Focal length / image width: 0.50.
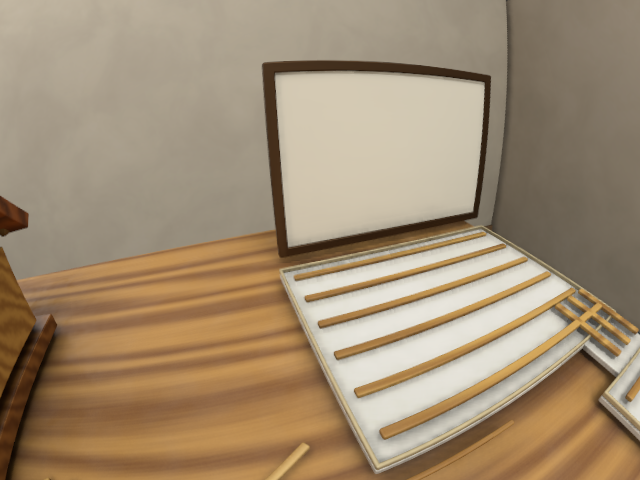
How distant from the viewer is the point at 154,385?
0.918ft

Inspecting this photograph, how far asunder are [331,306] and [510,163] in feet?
6.753

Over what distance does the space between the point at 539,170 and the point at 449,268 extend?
1.765 m

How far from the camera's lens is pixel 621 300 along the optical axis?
1.188m

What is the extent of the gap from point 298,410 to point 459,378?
15.3cm

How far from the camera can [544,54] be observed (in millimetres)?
1353

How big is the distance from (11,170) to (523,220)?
9.737 feet

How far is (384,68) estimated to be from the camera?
40.7cm

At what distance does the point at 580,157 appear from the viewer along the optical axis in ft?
4.401

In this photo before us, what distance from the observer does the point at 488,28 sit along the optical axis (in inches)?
58.34

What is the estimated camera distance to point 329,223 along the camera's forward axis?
489 mm

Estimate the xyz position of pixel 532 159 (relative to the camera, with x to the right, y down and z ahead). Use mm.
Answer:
(1349, -511, 1686)

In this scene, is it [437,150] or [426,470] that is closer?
[426,470]

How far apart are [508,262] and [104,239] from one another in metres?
1.597

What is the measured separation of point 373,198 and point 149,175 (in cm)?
117.8

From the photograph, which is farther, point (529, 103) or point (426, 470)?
point (529, 103)

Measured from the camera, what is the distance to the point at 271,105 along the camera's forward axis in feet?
1.257

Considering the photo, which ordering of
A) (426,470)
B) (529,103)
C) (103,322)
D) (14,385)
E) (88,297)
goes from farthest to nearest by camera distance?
(529,103) > (88,297) > (103,322) > (14,385) > (426,470)

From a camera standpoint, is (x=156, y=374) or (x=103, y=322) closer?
(x=156, y=374)

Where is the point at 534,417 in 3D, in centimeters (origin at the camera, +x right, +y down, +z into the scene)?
(20.0, 16.5, 22.0)

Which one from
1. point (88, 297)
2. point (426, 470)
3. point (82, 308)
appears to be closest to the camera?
point (426, 470)

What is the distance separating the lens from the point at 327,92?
40.2 centimetres

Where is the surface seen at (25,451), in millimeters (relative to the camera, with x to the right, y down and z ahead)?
(-294, 211, 171)
